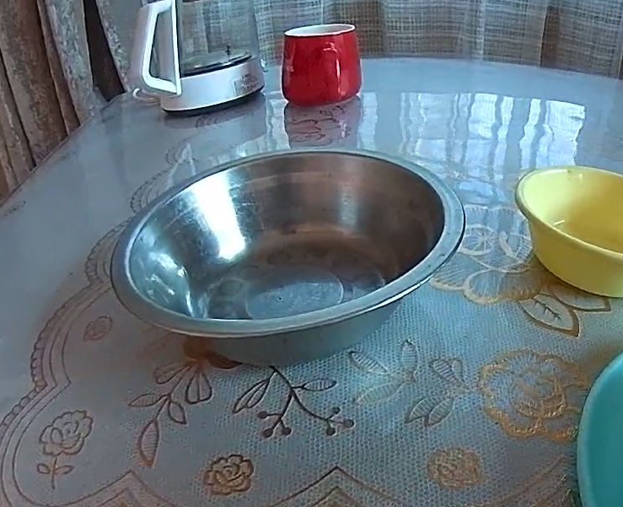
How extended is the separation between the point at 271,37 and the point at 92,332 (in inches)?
34.17

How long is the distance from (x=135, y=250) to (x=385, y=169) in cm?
14.6

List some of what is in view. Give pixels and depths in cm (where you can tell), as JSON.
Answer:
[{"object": "glass kettle", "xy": [201, 43]}, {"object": "red mug", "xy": [319, 64], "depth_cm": 54.6}]

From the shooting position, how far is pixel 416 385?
22.5 centimetres

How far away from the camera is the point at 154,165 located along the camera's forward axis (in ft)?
1.632

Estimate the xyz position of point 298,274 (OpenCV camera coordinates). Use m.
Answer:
(-0.007, 0.012, 0.303)

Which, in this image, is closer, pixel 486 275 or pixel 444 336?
pixel 444 336

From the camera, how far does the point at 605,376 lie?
7.72 inches

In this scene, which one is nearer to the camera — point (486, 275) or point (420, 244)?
point (420, 244)

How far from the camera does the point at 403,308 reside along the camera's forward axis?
27.1 cm

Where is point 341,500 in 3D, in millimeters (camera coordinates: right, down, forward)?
(9, 92, 180)

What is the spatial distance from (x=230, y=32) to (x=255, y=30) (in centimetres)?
3.5

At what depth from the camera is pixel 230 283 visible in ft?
0.996

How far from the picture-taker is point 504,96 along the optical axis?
0.592 m

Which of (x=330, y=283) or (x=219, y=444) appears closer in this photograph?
(x=219, y=444)

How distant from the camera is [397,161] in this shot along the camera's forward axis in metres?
0.302

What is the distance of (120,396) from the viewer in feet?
0.804

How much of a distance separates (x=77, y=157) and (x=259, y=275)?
15.70 inches
